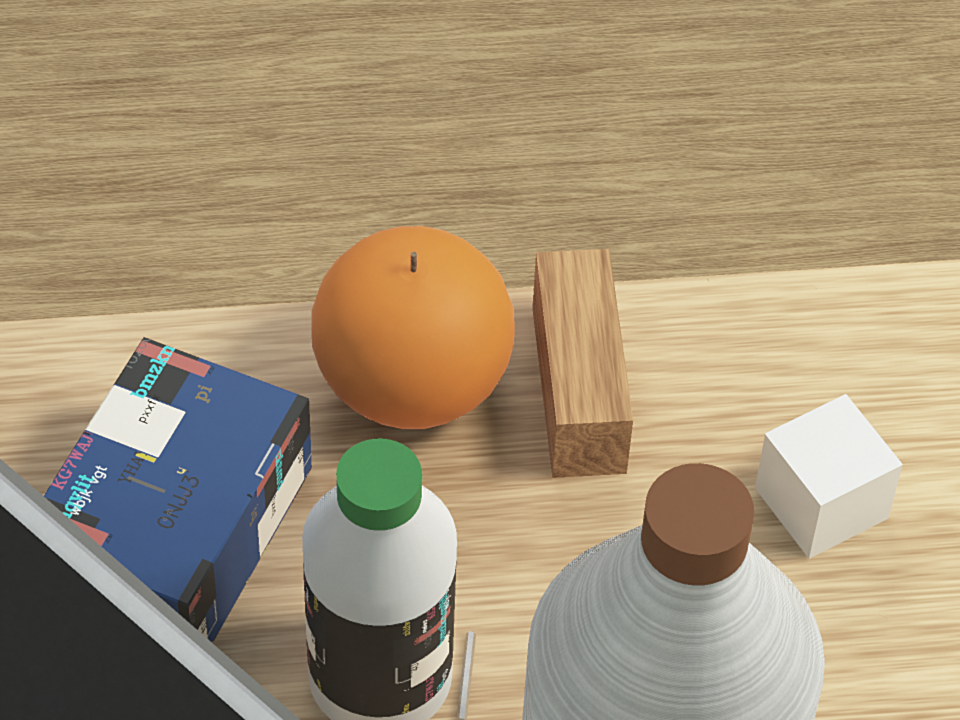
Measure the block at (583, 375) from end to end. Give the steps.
True size ≈ 9.4 cm
Endpoints: (569, 251), (595, 475)
Size in pixels = √((595 − 569)² + (475 − 251)²) = 226 px
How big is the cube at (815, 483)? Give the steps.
True size ≈ 5.4 cm
Endpoints: (775, 514), (878, 436)
Size in pixels = √((878 − 775)² + (514 − 436)²) = 129 px
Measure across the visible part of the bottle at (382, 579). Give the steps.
True size ≈ 5.4 cm
Endpoints: (304, 579), (455, 579)
Size in pixels = 455 − 304 = 151 px
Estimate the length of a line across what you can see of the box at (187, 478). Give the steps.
True size ≈ 8.6 cm
Endpoints: (89, 423), (276, 529)
Size in pixels = √((276 − 89)² + (529 − 423)²) = 215 px
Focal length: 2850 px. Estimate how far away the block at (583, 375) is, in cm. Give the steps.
Depth = focal length × true size ÷ size in pixels = 2850 × 9.4 ÷ 226 = 118.5 cm
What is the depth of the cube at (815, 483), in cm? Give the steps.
Depth = focal length × true size ÷ size in pixels = 2850 × 5.4 ÷ 129 = 119.3 cm
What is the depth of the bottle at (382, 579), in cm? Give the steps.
Depth = focal length × true size ÷ size in pixels = 2850 × 5.4 ÷ 151 = 101.9 cm
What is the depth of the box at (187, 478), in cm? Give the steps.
Depth = focal length × true size ÷ size in pixels = 2850 × 8.6 ÷ 215 = 114.0 cm
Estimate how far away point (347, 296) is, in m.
1.127
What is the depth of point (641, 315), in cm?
121.0
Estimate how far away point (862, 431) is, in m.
1.130
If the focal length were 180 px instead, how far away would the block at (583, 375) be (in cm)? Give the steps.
Depth = focal length × true size ÷ size in pixels = 180 × 9.4 ÷ 226 = 7.5 cm
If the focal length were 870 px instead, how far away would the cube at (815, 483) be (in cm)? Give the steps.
Depth = focal length × true size ÷ size in pixels = 870 × 5.4 ÷ 129 = 36.4 cm
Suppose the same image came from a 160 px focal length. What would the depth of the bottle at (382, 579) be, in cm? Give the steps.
Depth = focal length × true size ÷ size in pixels = 160 × 5.4 ÷ 151 = 5.7 cm
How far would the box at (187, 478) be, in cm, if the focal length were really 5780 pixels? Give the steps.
Depth = focal length × true size ÷ size in pixels = 5780 × 8.6 ÷ 215 = 231.2 cm
